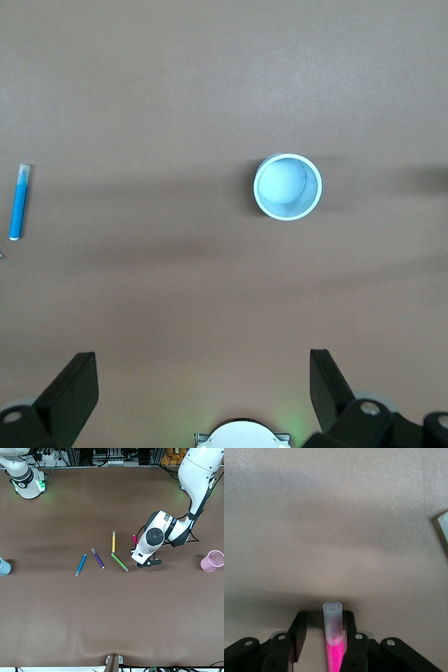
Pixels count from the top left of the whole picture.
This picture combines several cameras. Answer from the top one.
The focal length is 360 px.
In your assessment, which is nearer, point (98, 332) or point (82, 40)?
point (82, 40)

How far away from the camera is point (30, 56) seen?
0.543 metres

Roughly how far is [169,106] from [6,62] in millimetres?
256

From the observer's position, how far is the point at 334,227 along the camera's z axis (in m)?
0.591

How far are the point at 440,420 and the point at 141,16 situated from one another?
582mm

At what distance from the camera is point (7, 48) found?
21.33 inches

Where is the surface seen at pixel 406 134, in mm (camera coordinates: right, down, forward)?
(280, -138, 548)

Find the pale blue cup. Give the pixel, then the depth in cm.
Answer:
[286,187], 57.4 cm

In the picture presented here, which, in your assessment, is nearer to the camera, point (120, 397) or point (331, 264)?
point (331, 264)

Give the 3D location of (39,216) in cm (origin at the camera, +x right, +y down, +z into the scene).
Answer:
(-31.1, -1.2, 60.9)

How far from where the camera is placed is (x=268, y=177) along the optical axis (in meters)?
0.572

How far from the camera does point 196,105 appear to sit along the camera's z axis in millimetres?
552

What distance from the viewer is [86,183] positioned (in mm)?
591

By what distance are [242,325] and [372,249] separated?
0.858ft

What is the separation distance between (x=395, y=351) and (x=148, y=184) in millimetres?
526

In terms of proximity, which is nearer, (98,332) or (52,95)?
(52,95)

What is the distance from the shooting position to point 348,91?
1.759 ft

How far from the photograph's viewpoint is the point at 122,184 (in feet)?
1.931
